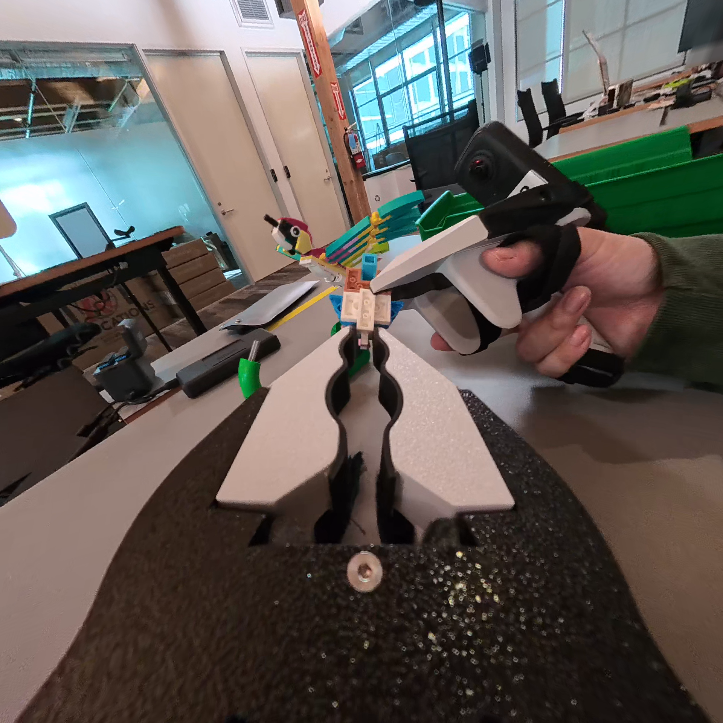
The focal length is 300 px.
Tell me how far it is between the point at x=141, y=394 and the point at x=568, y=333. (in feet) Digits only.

1.6

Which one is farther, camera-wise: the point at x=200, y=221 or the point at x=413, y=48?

point at x=413, y=48

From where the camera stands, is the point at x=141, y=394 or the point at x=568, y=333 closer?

point at x=568, y=333

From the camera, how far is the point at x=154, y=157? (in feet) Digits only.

10.5

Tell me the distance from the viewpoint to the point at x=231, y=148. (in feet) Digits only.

12.1

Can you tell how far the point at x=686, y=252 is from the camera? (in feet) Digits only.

0.5

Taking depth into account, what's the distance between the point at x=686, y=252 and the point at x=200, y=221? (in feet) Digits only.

14.2

